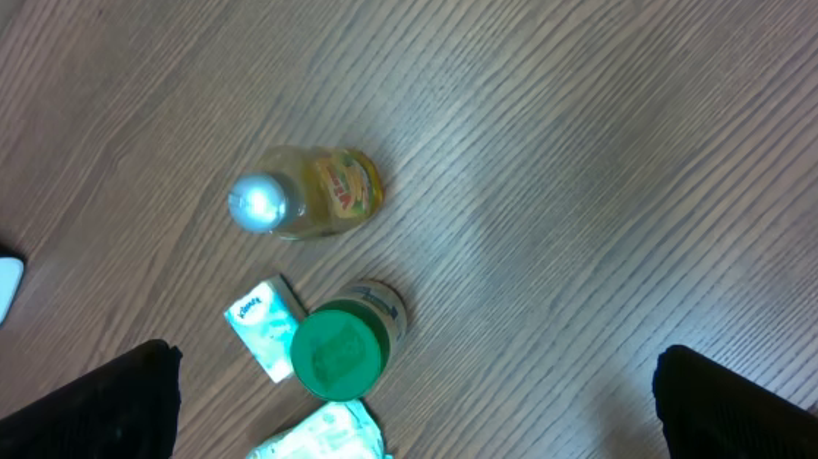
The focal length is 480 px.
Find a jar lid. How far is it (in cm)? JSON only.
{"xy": [337, 357], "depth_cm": 32.5}
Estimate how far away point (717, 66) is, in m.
0.35
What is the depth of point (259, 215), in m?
0.24
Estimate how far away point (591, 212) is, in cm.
37.0
